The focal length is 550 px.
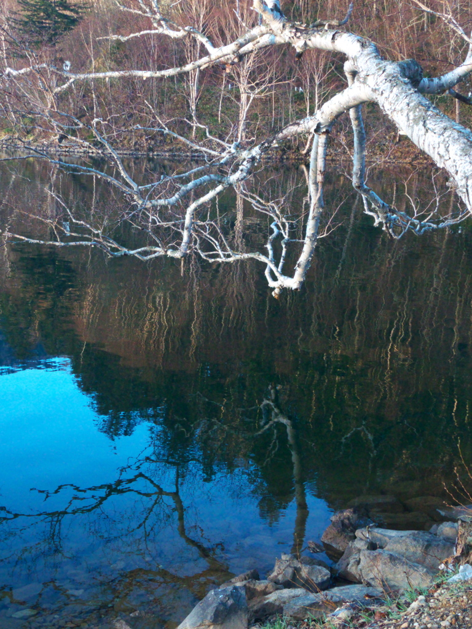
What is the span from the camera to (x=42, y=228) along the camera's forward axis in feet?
58.4

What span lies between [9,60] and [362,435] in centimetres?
1254

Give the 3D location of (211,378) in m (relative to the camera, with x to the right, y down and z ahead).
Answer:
(-0.40, 1.04, 8.96)

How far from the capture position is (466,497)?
6.40 metres

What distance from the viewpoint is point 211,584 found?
15.9 ft

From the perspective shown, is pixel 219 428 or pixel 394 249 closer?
pixel 219 428

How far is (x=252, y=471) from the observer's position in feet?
22.1

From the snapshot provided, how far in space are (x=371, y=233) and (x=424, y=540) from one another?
49.8ft

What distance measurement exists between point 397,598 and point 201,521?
2.85m

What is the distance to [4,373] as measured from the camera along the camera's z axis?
8.74 meters

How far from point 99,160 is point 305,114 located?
13.8 meters

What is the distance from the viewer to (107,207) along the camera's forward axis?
15.8 metres

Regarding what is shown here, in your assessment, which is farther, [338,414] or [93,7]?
[93,7]

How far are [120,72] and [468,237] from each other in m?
17.4

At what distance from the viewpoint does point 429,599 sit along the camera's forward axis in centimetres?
289

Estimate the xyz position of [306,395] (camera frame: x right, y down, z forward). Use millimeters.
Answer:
(1104, 1268, 8609)

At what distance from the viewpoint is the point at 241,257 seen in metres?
4.71

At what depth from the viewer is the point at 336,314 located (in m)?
11.8

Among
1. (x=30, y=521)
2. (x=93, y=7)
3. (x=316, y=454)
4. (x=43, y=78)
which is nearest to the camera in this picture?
(x=43, y=78)

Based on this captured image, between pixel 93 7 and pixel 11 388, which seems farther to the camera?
pixel 93 7

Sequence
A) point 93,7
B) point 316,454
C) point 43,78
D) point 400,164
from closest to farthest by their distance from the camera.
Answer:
point 43,78
point 316,454
point 93,7
point 400,164

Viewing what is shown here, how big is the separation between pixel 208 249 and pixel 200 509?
12.1 m

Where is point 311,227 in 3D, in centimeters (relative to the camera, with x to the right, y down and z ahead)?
(51, -58, 367)
